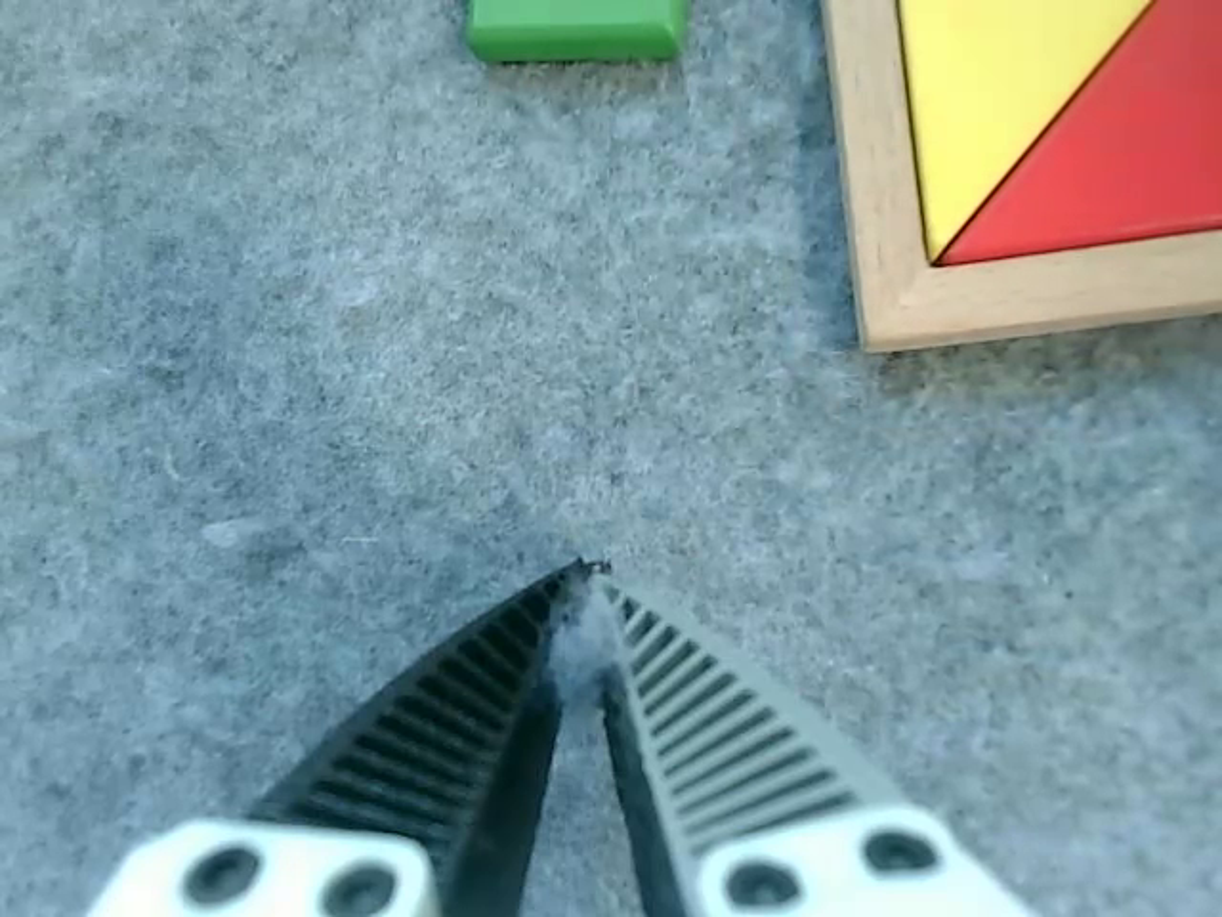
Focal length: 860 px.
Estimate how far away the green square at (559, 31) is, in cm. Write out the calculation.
Real span ≈ 3.6 cm
Endpoints: (466, 31), (684, 31)
Span in pixels = 684 − 466 = 218 px
Depth = focal length × real span ÷ span in pixels = 860 × 3.6 ÷ 218 = 14.2 cm
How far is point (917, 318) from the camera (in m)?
0.124
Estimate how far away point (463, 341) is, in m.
0.146
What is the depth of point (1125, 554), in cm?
12.4
